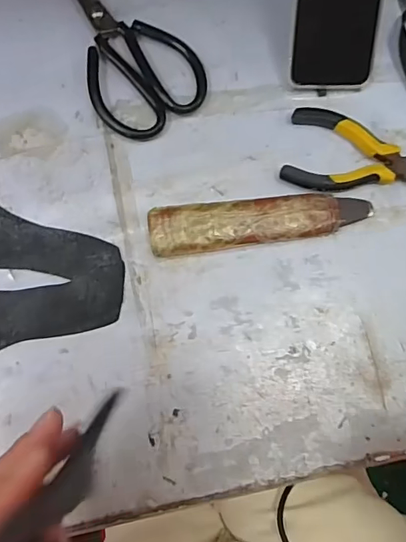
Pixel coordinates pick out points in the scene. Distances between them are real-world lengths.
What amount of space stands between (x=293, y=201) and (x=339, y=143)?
77mm

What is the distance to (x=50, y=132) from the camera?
413mm

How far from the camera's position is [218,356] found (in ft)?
1.300

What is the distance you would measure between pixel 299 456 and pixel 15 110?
1.238ft

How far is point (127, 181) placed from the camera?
1.348 feet

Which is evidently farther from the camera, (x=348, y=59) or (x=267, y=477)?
(x=348, y=59)

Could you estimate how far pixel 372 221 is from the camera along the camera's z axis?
423mm

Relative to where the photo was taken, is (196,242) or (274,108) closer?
(196,242)

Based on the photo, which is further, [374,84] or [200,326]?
[374,84]

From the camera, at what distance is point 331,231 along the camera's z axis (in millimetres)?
406

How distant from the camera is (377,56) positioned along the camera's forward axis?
0.447m

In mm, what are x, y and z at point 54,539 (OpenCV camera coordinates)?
(-81, 148, 261)

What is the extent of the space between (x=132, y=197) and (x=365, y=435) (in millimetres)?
279

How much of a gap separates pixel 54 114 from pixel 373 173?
0.918 feet

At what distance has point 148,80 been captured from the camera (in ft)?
1.380

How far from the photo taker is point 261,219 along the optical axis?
39.9 cm

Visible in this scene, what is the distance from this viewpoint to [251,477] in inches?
15.00

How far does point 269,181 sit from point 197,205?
71 millimetres

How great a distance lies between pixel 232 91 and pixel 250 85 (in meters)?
0.018

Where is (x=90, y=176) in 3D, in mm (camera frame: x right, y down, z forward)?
(-96, -81, 411)

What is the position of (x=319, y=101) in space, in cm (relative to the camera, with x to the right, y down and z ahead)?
(10.6, -15.4, 43.8)
